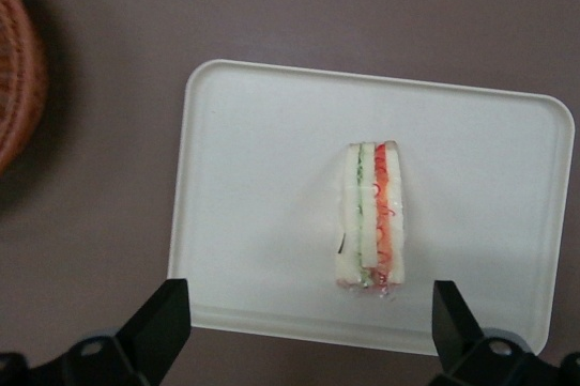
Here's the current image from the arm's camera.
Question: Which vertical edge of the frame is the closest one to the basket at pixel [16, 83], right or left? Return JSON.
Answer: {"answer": "left"}

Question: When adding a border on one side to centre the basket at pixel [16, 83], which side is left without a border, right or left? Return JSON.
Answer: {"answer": "right"}

